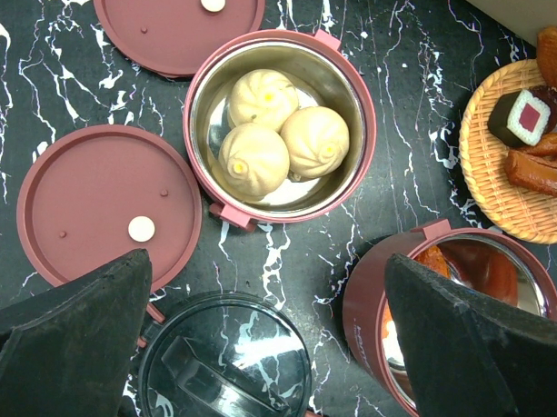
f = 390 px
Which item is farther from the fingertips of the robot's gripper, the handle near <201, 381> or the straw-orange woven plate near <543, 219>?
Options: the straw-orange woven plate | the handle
the straw-orange woven plate
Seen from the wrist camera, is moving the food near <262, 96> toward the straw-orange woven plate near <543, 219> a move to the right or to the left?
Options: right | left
right
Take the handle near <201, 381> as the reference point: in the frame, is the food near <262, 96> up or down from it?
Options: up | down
up
